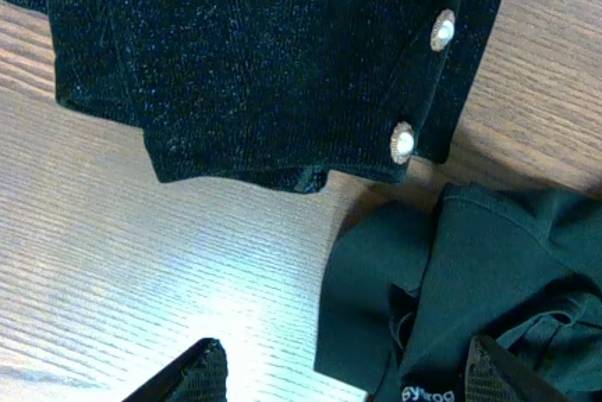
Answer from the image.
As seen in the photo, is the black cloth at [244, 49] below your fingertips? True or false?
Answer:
False.
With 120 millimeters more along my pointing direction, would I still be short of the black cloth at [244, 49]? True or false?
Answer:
true
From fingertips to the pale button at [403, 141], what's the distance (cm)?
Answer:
roughly 17.8 centimeters
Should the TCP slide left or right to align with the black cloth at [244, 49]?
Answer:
That's left.
